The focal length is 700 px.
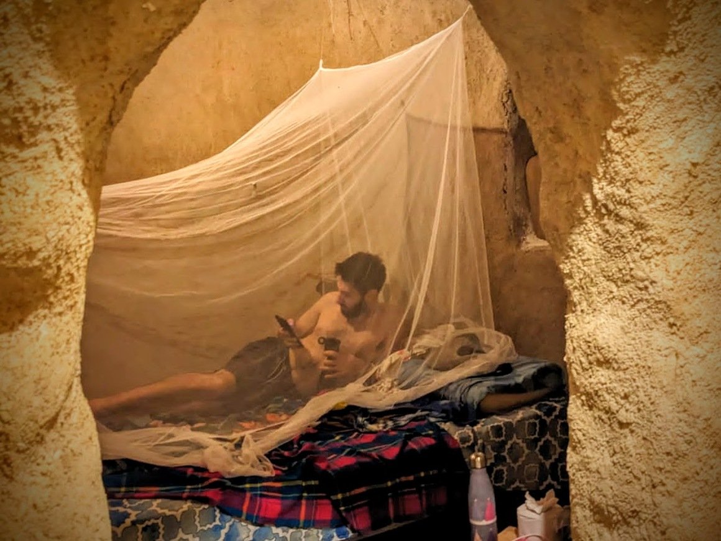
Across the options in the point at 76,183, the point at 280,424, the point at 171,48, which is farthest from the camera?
the point at 171,48

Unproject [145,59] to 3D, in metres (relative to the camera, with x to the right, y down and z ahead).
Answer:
(-0.39, -0.39, 1.28)

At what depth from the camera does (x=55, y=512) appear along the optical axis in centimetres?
111

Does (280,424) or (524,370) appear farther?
(524,370)

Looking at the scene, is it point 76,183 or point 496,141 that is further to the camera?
point 496,141

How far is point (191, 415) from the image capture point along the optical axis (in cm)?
282

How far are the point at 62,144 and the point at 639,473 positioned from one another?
1.19 metres

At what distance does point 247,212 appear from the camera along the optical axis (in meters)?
3.12

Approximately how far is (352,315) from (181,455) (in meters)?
1.09

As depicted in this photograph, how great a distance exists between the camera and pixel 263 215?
10.3 feet

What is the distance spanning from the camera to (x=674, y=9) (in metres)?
1.21

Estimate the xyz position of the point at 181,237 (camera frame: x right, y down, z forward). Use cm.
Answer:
(-77, -14, 299)

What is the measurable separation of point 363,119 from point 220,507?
1924 mm

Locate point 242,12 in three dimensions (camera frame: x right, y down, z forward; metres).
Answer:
(-0.73, -1.58, 4.28)

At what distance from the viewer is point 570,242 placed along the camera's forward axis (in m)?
1.51

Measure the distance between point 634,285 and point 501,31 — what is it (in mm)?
659

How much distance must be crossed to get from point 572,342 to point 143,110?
334 cm

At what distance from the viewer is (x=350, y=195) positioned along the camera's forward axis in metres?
3.39

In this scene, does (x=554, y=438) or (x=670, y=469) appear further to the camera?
(x=554, y=438)

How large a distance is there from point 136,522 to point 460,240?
2.05 meters

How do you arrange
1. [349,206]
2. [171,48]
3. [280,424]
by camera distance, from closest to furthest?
1. [280,424]
2. [349,206]
3. [171,48]

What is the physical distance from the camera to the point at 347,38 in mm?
4359

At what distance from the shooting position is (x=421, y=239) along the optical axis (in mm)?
3523
